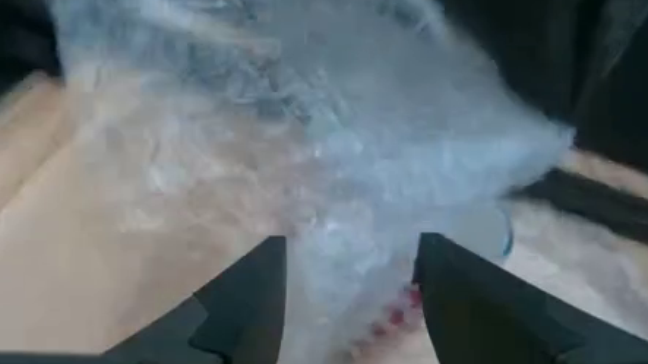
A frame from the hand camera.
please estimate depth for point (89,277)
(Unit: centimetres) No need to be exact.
26 cm
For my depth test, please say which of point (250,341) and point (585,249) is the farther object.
point (585,249)
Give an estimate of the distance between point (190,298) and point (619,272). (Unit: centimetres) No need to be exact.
51 cm
